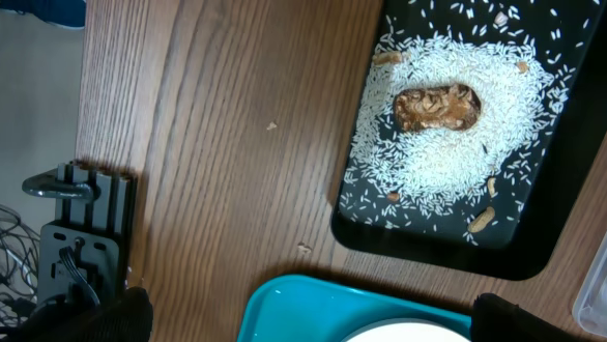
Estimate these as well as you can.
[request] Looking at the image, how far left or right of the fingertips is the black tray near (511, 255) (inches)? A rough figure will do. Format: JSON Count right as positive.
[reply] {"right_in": 7}
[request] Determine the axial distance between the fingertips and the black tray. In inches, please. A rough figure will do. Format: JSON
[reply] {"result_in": 7}
